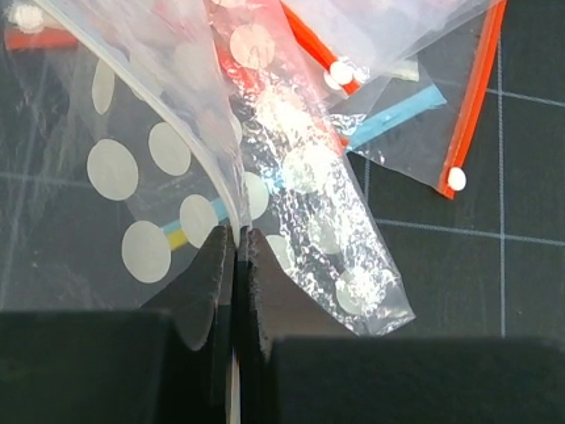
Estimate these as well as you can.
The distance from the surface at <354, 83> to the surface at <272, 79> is 5.2 cm.
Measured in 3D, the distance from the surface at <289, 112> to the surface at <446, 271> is 14.9 cm.
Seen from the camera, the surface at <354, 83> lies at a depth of 32.4 cm.
